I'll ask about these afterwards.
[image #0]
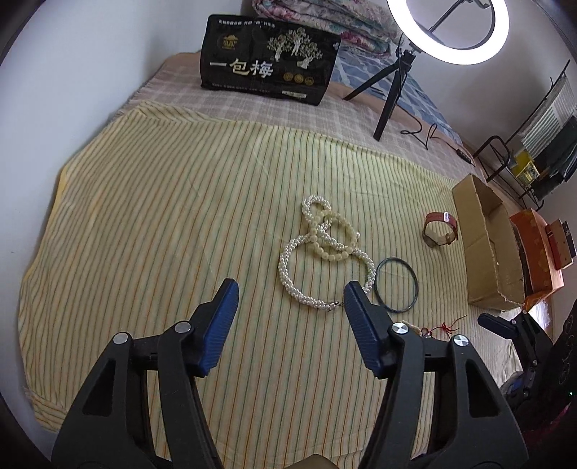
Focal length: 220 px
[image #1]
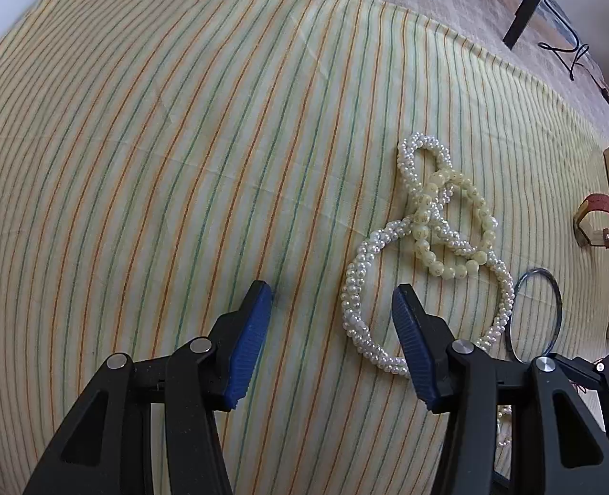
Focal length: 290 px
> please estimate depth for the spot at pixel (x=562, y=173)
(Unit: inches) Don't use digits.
Seven inches
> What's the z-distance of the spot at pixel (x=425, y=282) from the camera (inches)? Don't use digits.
Five inches
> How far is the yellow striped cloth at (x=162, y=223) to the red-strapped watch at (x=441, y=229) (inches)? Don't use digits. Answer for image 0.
Sixteen inches
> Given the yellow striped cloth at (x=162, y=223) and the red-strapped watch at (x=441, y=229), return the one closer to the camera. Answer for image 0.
The yellow striped cloth
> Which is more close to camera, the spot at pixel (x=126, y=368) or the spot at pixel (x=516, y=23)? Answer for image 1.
The spot at pixel (x=126, y=368)
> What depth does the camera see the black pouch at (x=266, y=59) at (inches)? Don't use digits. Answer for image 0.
Twelve inches
